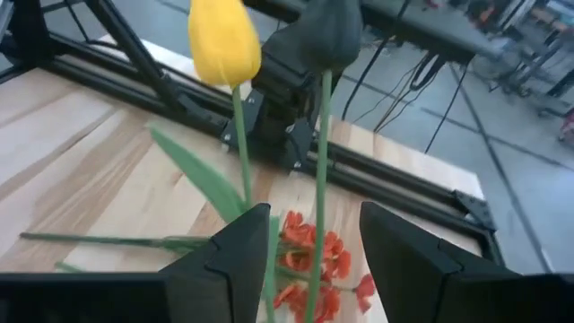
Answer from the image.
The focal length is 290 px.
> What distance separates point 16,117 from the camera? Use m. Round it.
0.4
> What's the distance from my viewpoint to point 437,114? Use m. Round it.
2.7
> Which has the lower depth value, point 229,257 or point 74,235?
point 229,257
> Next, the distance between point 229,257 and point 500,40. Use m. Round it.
4.6
